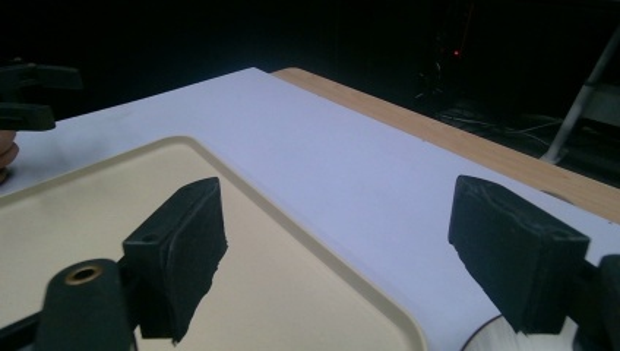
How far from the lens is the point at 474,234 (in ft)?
0.277

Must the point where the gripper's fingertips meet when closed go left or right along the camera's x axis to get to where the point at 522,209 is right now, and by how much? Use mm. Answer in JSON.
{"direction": "right", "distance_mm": 41}

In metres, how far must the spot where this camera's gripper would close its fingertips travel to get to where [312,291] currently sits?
0.153

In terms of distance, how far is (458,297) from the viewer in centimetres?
23.8

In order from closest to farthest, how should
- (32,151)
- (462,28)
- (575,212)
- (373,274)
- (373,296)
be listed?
1. (373,296)
2. (373,274)
3. (575,212)
4. (32,151)
5. (462,28)

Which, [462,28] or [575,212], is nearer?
[575,212]

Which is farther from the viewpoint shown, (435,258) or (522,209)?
(435,258)

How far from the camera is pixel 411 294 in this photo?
0.241 m

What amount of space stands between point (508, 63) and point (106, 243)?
6.316 ft

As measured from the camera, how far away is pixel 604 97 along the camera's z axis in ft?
4.155

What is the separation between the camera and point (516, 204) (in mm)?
76

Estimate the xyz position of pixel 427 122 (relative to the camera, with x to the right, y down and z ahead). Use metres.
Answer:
(0.185, -0.083, 0.496)

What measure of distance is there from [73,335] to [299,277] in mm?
215

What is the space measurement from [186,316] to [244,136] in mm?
377

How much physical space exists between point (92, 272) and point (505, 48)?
6.555ft

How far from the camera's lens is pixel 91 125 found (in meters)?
0.463

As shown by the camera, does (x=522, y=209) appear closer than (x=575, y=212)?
Yes

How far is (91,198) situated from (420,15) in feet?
5.032

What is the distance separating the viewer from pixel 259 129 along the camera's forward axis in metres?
0.449

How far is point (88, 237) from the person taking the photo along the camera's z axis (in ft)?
0.941

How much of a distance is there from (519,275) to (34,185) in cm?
42.8

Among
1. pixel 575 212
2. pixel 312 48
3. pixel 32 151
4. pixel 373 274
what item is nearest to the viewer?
pixel 373 274

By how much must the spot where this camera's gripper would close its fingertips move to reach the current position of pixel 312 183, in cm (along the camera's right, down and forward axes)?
(-0.6, 0.3, 23.7)

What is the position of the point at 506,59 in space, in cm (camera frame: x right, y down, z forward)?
(102.1, -60.1, 163.3)

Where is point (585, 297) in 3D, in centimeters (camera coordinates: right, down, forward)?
(5.3, 2.3, 6.1)

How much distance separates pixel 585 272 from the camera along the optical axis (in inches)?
2.47

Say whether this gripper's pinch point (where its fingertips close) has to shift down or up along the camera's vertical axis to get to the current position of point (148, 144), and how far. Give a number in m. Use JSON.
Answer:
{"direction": "up", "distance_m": 0.046}
